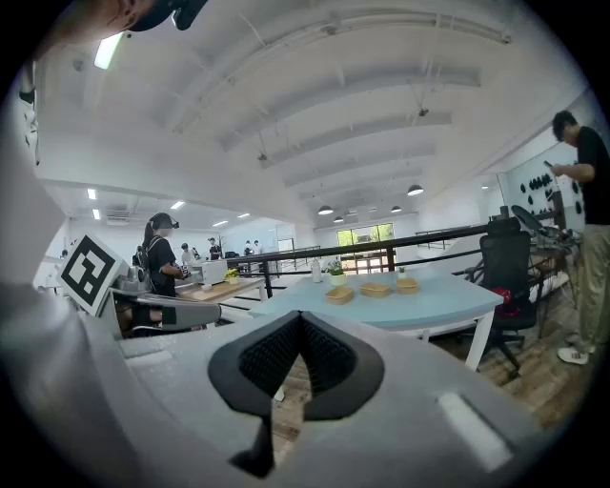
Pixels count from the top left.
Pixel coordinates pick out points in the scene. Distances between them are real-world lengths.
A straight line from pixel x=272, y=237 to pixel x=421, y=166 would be 6.22 meters long.
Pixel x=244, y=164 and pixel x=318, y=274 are 3.77 meters apart.
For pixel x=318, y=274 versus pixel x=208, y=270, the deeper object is pixel x=208, y=270.
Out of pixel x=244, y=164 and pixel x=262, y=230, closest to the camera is pixel x=244, y=164.
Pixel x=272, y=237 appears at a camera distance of 5.77 meters.
